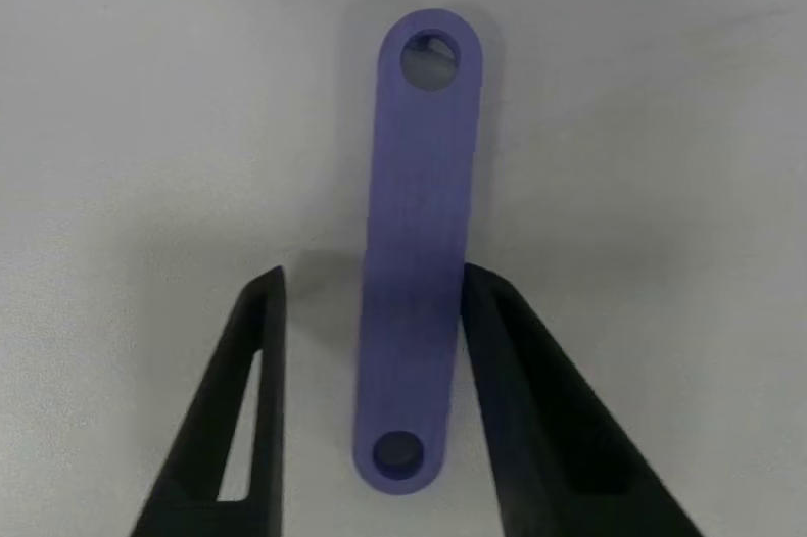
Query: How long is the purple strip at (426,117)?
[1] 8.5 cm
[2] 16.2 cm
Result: [1] 8.5 cm
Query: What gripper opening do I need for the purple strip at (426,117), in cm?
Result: 1.7 cm
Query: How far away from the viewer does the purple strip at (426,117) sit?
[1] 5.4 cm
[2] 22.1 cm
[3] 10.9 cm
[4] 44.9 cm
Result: [3] 10.9 cm
